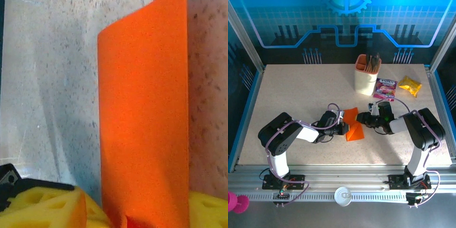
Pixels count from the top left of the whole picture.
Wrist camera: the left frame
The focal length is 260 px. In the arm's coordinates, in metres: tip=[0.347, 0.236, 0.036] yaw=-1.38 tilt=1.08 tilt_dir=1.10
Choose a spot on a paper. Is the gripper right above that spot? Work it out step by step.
Paper: pixel (144, 112)
Spot straight below the gripper: (173, 197)
Gap right in the image ≈ -0.019 m
Gap up in the image ≈ 0.036 m
Image right, in the arm's axes = (cos(yaw), sin(yaw)) = (cos(-1.38), sin(-1.38)) = (0.190, -0.982)
Image up, in the arm's axes = (-sin(yaw), cos(yaw)) = (0.982, 0.190)
Move = gap right × image right + gap up × image up = -0.019 × (0.190, -0.982) + 0.036 × (0.982, 0.190) = (0.032, 0.025) m
Goal = tip + move = (0.347, 0.236) + (0.032, 0.025) = (0.379, 0.261) m
Length of the move = √(0.032² + 0.025²) = 0.041 m
Lined up (within 0.02 m)? 0.041 ≥ 0.02, so no
